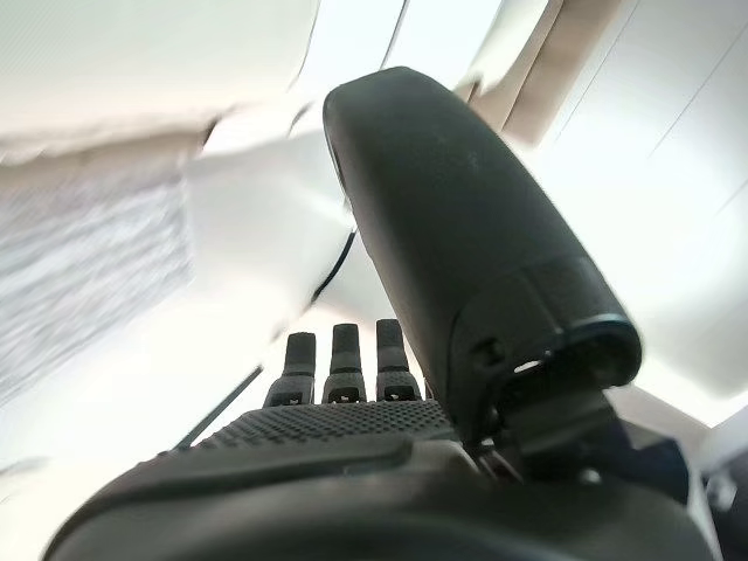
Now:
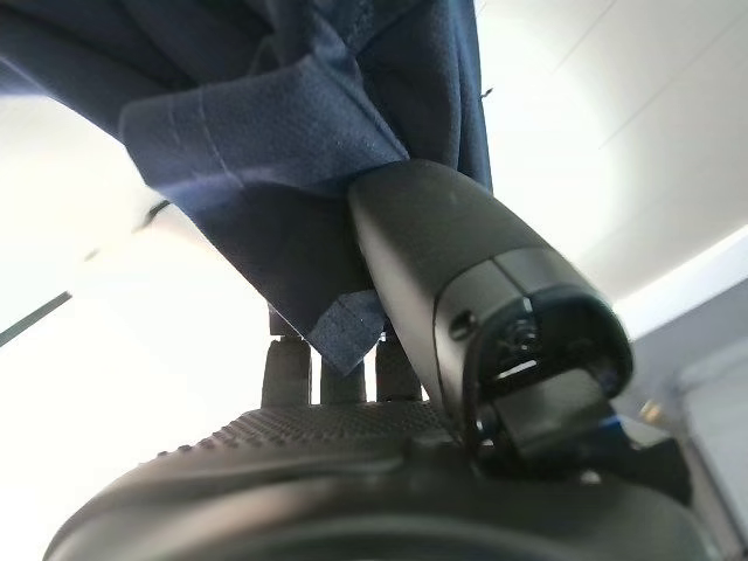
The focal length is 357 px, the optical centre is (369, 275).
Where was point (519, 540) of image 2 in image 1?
on the gripper
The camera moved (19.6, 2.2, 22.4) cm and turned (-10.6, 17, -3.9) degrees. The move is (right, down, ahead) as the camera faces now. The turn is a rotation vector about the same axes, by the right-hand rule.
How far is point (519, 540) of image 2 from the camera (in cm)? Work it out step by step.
Match in image 1: it moves with the camera, so can't triangulate
Depth ≈ 4.1 cm
